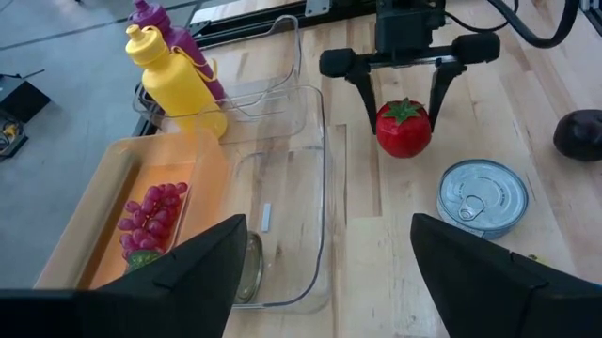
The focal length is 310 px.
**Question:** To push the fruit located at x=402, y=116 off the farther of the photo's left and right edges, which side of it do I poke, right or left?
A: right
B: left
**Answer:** A

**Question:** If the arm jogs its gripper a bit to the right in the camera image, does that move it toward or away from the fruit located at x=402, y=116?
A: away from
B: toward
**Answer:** B

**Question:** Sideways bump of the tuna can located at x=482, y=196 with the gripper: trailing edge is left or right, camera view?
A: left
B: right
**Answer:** A

